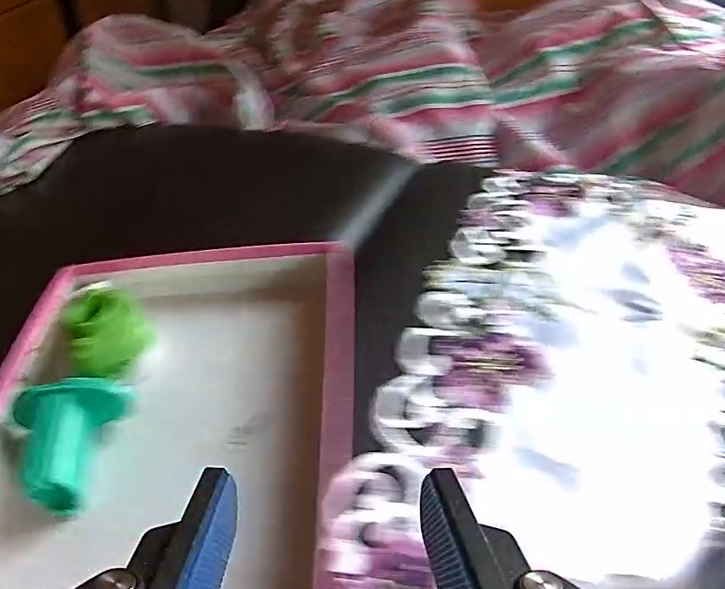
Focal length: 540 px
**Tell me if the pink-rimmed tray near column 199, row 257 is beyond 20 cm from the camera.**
yes

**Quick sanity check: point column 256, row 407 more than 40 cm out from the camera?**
no

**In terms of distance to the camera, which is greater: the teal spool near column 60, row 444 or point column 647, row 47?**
point column 647, row 47

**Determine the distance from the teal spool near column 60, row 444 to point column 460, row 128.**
about 51.3 cm

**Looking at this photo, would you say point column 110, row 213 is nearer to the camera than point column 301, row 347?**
no

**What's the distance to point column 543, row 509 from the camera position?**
about 21.8 cm

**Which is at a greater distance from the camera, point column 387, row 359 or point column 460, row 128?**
point column 460, row 128

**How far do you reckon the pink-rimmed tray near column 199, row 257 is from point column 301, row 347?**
about 8.9 cm

